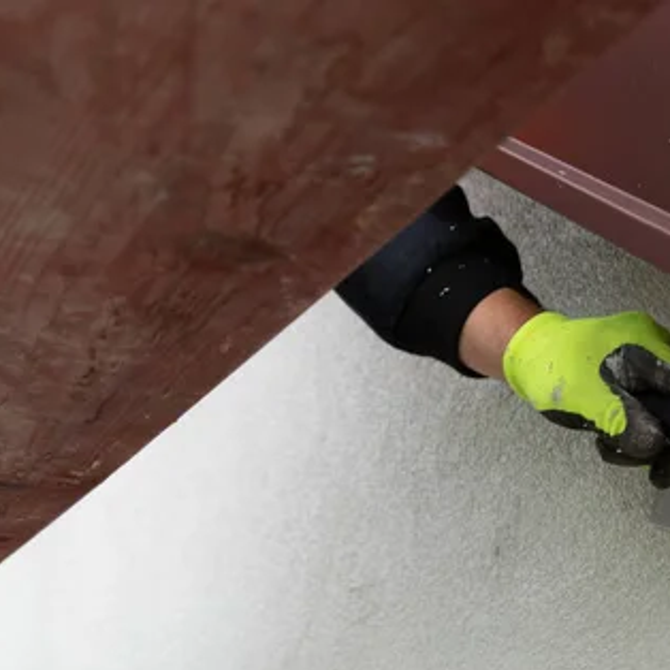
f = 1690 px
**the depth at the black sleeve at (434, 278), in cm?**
Approximately 124cm.

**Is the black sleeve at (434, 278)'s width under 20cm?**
Yes.

